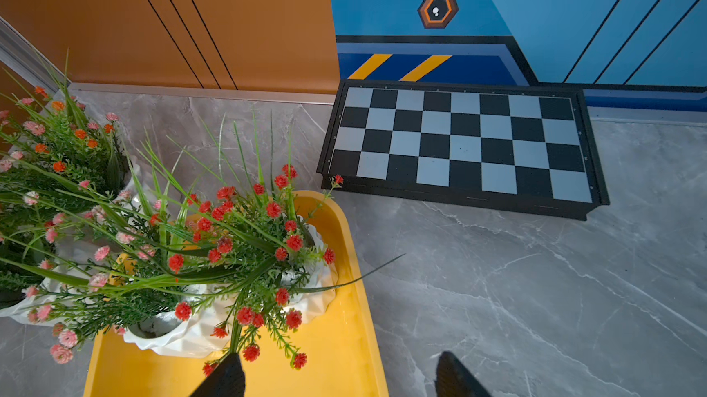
longest extent of the board located at <461, 142> (m) ... 0.316
the board located at <461, 142> width, estimated (m) ... 0.160
the board located at <461, 142> camera range (m) ... 0.338
